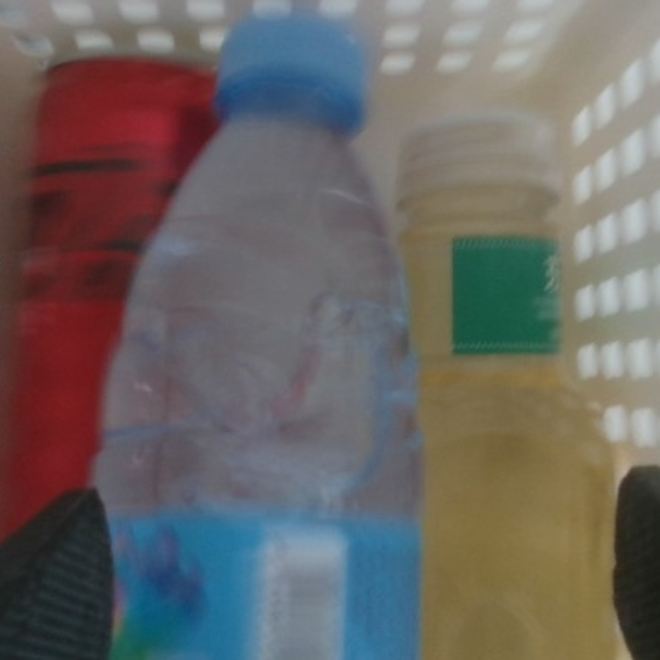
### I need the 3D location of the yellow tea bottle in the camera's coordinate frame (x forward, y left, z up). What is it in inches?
(7.3, -1.5, -1.2)

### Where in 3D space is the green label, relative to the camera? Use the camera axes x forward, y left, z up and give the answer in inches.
(7.6, -1.4, 0.2)

